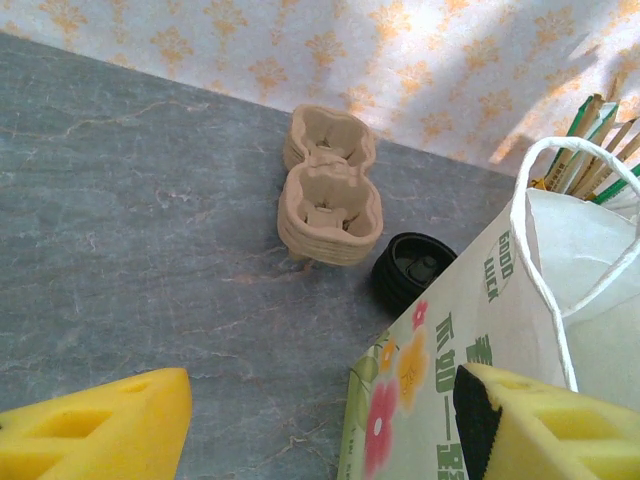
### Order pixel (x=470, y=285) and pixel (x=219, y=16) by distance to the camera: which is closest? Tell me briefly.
Pixel (x=470, y=285), I think.

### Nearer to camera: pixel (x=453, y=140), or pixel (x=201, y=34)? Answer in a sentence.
Pretty sure it's pixel (x=201, y=34).

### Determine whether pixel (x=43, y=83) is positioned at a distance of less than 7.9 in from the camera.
no

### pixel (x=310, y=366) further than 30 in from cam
no

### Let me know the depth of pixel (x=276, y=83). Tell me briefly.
Looks like 23.8 in.

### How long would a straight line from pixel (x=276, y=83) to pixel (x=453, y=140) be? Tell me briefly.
Best guess: 12.4 in.

